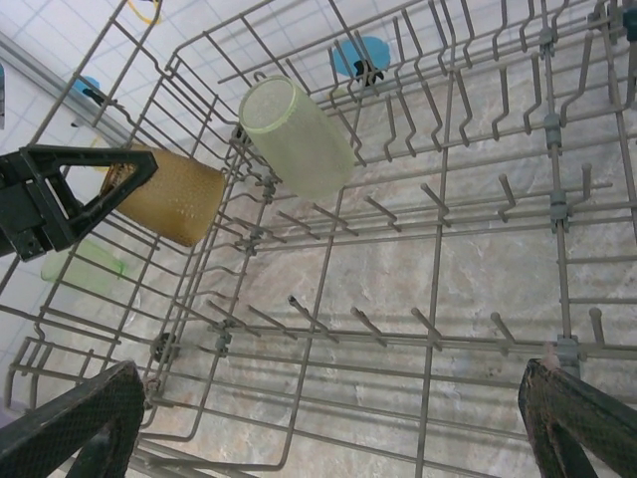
1. Which is nearer to us in this shot, the amber cup seen at (174, 194) or the surface at (83, 41)?
The amber cup seen at (174, 194)
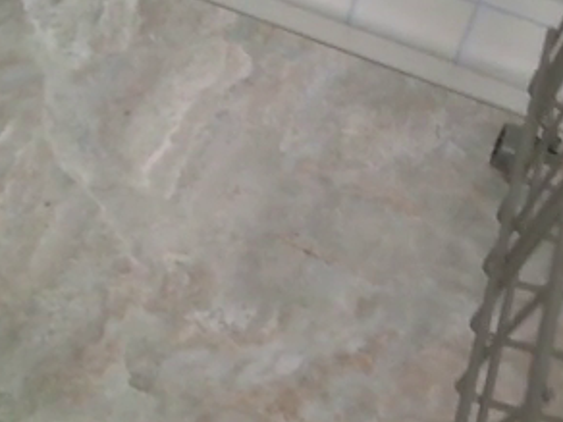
2. Which is nearer to us in this shot, the surface at (461, 162) or the surface at (241, 332)?
The surface at (241, 332)
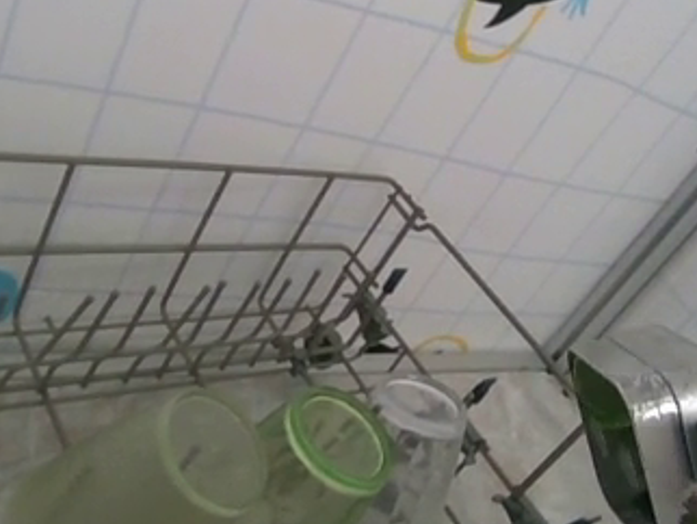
3. Which is nearer to us in this shot, the surface at (468, 343) or the surface at (401, 393)?
The surface at (401, 393)
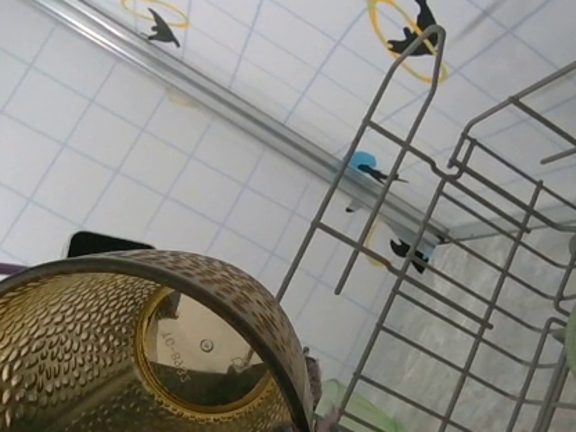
4. Which is nearer to us in this shot, the surface at (105, 409) or the surface at (75, 197)?
The surface at (105, 409)
